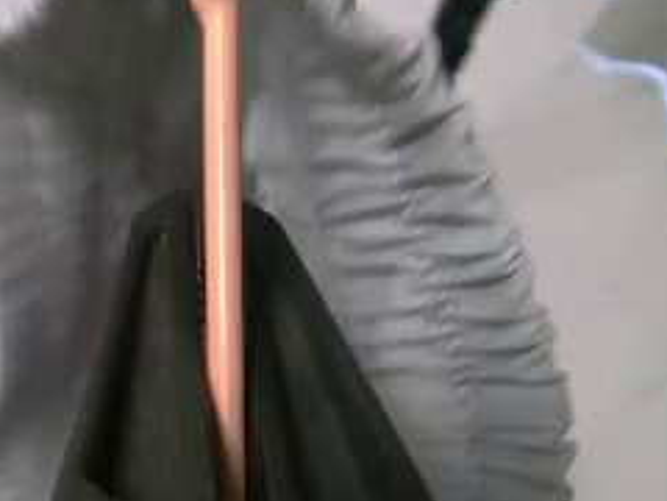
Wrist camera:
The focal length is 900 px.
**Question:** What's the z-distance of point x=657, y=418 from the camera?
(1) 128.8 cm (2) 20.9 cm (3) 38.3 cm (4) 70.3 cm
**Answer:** (1) 128.8 cm

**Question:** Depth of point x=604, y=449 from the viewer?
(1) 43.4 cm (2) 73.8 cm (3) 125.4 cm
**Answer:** (3) 125.4 cm

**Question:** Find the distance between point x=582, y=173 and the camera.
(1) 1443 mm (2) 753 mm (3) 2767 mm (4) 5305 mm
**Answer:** (1) 1443 mm

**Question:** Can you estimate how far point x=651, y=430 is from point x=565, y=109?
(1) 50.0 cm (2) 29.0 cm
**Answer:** (1) 50.0 cm

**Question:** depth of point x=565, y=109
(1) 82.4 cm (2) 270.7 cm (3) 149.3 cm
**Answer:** (3) 149.3 cm

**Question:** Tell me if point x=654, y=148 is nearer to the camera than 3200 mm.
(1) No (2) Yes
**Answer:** (2) Yes

